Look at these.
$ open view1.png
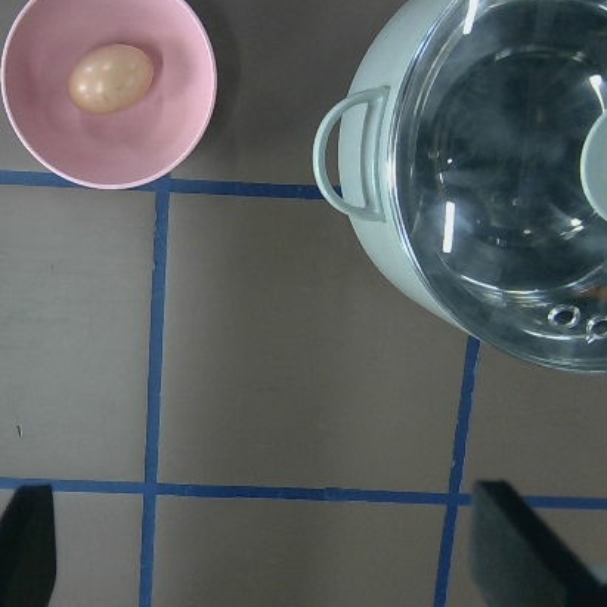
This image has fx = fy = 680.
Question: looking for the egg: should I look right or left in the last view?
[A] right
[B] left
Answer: [B] left

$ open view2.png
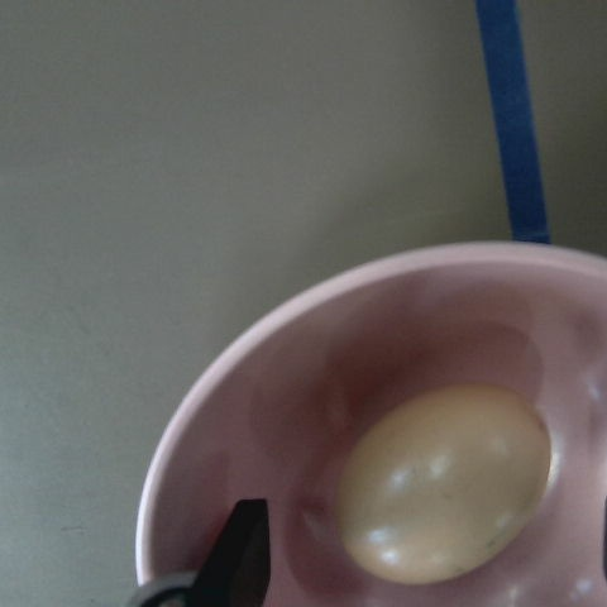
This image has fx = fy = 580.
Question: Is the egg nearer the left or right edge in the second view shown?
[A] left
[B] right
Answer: [B] right

